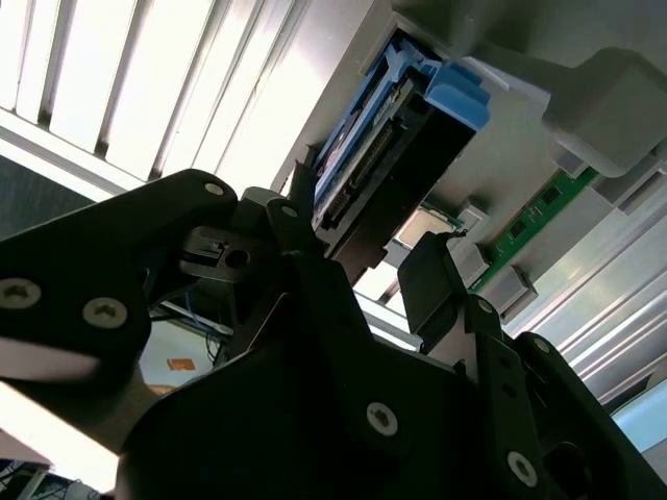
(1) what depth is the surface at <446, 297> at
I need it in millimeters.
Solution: 126 millimetres.
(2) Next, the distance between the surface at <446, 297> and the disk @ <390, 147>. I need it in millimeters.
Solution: 48 millimetres.
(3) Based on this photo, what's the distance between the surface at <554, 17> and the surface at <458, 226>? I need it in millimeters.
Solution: 130 millimetres.
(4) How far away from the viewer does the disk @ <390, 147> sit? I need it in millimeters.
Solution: 118 millimetres.
